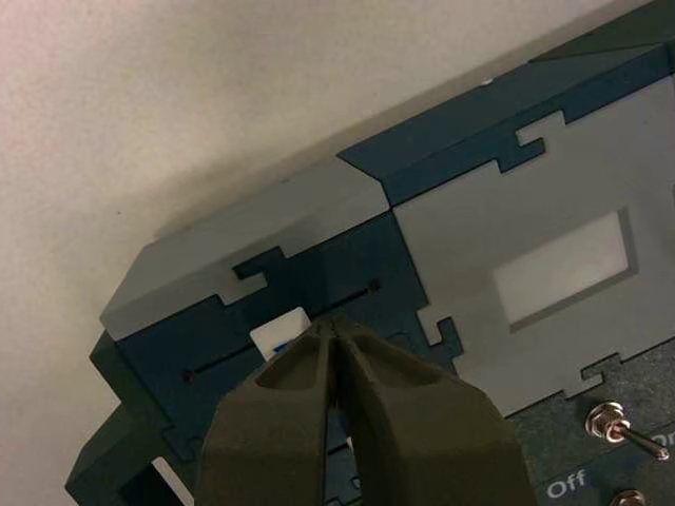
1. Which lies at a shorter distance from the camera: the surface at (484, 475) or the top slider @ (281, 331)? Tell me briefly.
The surface at (484, 475) sits closer.
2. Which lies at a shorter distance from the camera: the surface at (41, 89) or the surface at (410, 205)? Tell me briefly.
The surface at (410, 205) sits closer.
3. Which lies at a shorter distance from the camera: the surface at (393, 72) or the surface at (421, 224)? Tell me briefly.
The surface at (421, 224) sits closer.
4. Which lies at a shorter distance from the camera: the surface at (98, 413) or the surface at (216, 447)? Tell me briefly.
The surface at (216, 447) sits closer.
